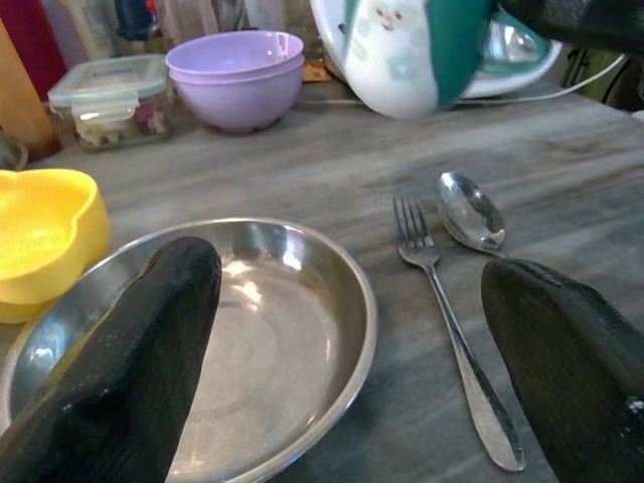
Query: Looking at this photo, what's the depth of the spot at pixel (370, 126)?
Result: around 435 millimetres
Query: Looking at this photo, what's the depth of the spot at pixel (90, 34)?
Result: around 551 millimetres
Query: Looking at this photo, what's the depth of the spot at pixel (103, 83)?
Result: around 413 millimetres
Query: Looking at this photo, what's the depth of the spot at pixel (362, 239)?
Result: around 274 millimetres
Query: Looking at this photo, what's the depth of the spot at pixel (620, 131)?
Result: around 398 millimetres
